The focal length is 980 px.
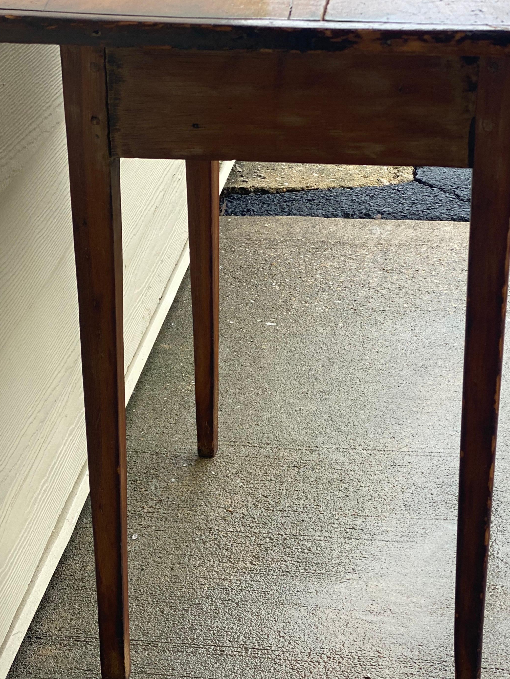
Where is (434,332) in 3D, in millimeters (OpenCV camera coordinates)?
(354, -14, 1921)

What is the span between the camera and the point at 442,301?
202cm

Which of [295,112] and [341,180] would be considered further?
[341,180]

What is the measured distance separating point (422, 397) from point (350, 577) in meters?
0.46

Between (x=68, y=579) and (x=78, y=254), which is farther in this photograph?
(x=68, y=579)

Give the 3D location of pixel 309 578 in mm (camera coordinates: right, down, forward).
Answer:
(77, 337, 1387)

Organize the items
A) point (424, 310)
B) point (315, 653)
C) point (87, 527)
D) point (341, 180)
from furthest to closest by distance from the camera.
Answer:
1. point (341, 180)
2. point (424, 310)
3. point (87, 527)
4. point (315, 653)

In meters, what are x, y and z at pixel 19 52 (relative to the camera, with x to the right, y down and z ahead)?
(-0.28, -0.35, 1.19)

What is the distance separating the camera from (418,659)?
4.12ft

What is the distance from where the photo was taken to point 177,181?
2.04 m

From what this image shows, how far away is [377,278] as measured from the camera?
212cm

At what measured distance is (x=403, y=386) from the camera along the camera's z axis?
5.82 ft

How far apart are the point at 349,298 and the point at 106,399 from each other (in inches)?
40.9

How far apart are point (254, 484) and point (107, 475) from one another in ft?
1.57

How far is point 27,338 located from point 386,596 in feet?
1.96

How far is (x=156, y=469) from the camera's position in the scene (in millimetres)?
1612

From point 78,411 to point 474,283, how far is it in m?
0.75

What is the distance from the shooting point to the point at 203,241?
1.46 metres

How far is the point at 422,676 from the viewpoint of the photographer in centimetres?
123

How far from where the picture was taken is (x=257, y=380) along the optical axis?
1799mm

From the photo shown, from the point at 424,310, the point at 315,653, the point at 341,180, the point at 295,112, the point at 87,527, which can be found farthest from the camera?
the point at 341,180

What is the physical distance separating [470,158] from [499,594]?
71 cm
